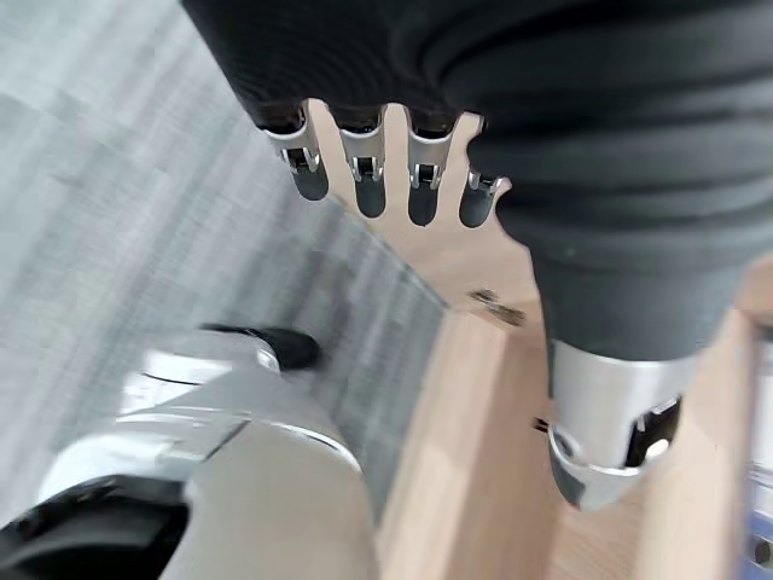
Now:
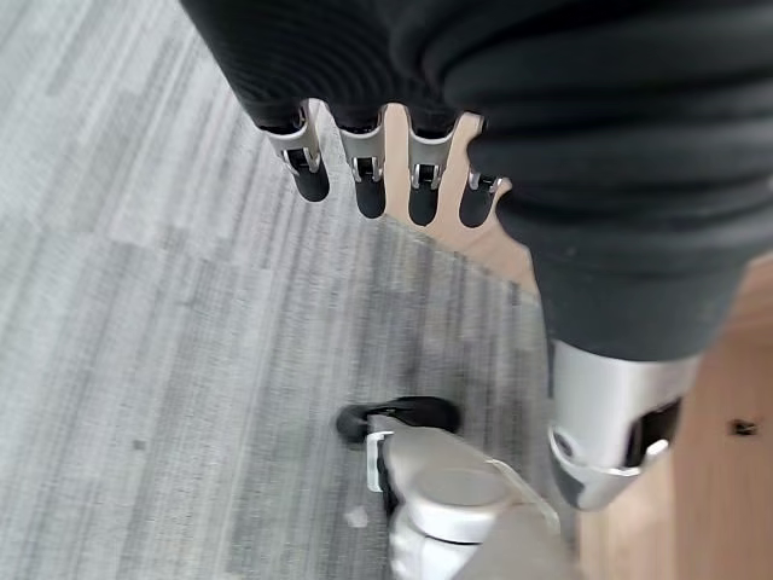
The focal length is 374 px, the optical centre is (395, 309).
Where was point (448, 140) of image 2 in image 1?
on the gripper
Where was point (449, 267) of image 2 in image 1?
[354, 231]
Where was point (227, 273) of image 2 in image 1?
[121, 165]
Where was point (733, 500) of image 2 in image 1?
[520, 478]
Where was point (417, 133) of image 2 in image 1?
on the gripper
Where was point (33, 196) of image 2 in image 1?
out of view
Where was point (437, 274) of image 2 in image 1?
[341, 234]
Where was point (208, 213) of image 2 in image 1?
[116, 95]
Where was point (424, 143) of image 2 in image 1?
on the gripper
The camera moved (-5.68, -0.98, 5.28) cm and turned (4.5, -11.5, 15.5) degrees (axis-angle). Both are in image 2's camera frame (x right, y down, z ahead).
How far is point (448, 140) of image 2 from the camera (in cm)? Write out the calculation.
Match in image 1: it moves with the camera, so can't triangulate
Depth ≈ 13.7 cm
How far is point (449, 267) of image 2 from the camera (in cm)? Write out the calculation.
Match in image 1: (354, 231)
Lens distortion: small
Without the rotation = (354, 231) rotated by (-4.5, 11.5, -15.5) degrees = (413, 265)
Shift in x = 413 - 449 = -36 px
Pixels from centre = 413 - 395 = 18 px
Depth = (focal length × move right - pixels from centre × move ahead) / shift = (374 × (-5.68) - 18 × 5.28) / (-36) = (-2124.32 - 95.04) / (-36) = -2219.36 / (-36) = 61.6 cm
